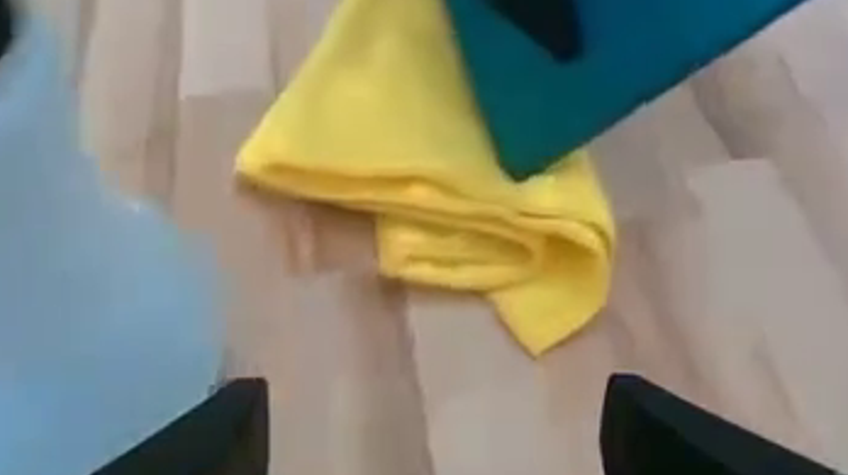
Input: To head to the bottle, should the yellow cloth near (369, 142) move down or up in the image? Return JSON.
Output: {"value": "down"}
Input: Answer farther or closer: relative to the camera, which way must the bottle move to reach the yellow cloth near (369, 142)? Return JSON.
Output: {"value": "farther"}
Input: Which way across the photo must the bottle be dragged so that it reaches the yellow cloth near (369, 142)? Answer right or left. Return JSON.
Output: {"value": "right"}
